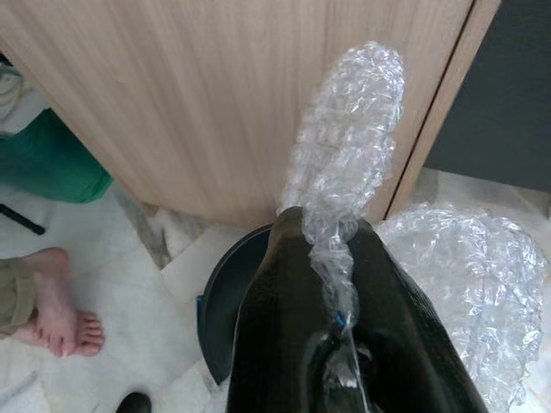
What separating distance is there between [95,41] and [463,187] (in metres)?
0.84

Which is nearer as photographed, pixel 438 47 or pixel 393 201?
pixel 438 47

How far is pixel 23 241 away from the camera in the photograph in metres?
0.91

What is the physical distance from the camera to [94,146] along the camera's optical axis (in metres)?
0.63

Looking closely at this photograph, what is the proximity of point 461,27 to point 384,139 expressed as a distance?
0.22 metres

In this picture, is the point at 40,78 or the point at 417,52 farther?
the point at 40,78

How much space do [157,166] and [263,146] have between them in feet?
0.82

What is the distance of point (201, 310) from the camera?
0.51 m

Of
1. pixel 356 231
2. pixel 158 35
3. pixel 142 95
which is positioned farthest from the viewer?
pixel 142 95

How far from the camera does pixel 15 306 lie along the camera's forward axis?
0.62 m

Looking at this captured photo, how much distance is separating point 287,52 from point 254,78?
0.05 metres

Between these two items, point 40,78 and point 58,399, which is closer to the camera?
point 40,78

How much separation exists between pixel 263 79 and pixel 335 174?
0.972 ft

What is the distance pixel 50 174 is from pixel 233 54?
2.395 feet

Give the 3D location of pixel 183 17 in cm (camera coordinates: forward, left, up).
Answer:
(32.1, 8.3, 17.1)

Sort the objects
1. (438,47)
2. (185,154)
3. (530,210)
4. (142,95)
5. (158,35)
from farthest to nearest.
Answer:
(530,210) → (185,154) → (142,95) → (158,35) → (438,47)

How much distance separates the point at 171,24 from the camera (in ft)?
1.09

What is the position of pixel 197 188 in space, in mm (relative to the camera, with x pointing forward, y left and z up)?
(653, 142, 28)

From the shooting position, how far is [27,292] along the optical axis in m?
0.64

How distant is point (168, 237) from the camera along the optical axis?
2.849ft

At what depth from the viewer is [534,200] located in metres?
0.84

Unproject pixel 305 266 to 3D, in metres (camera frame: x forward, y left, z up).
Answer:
(0.062, -0.006, -0.011)

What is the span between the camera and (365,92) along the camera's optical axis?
10.7cm
